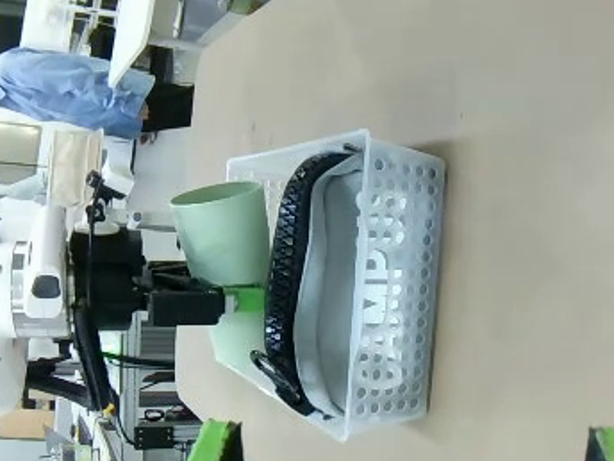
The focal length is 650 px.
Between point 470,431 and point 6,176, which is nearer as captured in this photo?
point 470,431

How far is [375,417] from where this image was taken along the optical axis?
0.44 metres

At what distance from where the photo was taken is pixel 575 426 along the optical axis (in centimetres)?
33.5

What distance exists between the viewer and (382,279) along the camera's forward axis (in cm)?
44.3

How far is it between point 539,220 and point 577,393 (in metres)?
0.11

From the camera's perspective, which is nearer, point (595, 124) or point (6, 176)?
point (595, 124)

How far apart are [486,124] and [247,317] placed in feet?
0.93

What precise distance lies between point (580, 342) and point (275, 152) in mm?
310

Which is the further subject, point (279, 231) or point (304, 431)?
point (304, 431)

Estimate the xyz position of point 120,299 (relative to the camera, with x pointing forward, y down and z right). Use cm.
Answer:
(52.7, 5.7, -15.7)

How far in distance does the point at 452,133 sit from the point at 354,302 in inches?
5.70

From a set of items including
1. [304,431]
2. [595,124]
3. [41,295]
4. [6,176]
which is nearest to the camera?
[595,124]

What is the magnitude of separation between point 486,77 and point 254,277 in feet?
0.88

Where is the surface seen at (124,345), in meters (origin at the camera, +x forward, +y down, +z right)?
(2.133, 0.388, -0.629)

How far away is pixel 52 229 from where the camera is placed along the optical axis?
1.654ft

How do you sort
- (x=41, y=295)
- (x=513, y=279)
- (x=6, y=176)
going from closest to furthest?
(x=513, y=279) < (x=41, y=295) < (x=6, y=176)

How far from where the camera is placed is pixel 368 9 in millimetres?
586

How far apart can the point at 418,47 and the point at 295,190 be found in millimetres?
166

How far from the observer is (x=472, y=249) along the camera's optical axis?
43.2 cm

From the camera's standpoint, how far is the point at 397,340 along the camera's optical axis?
451 mm

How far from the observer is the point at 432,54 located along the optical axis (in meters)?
0.49

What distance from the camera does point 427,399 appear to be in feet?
1.51

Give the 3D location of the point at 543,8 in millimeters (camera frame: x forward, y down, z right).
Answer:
(381, -145, 150)
